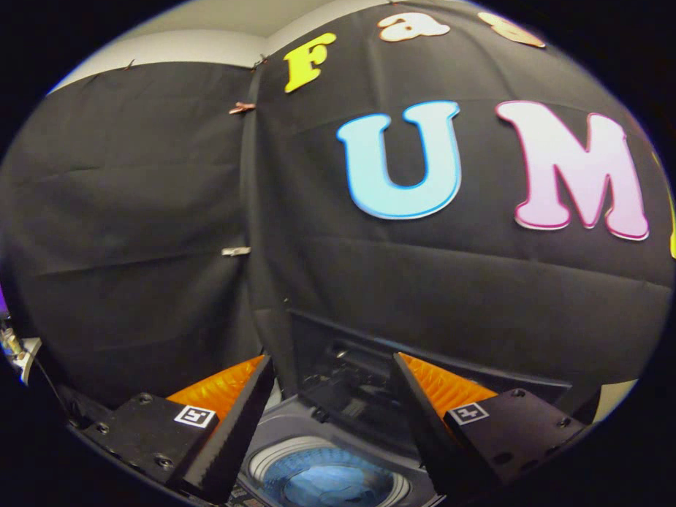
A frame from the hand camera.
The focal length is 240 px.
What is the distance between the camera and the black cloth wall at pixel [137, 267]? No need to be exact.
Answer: That's 63 cm.
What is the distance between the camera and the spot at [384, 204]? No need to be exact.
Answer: That's 55 cm.
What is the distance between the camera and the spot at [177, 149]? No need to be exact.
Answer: That's 68 cm.
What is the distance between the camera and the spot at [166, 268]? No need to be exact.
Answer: That's 71 cm.
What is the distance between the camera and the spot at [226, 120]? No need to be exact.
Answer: That's 80 cm.
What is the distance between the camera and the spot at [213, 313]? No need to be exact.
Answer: That's 85 cm.
